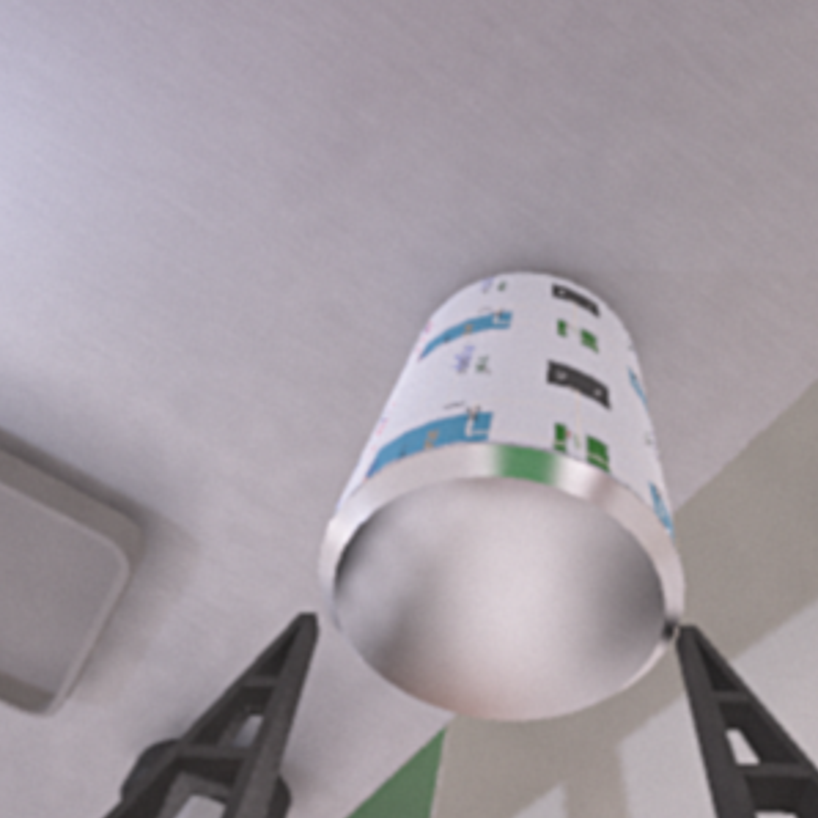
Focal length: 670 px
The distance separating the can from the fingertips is 3.4 cm.
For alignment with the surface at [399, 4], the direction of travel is left.
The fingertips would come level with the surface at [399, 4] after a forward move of 10.6 cm.
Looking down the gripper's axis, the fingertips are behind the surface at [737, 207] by 10.1 cm.
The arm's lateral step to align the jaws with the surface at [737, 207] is 6.5 cm right.
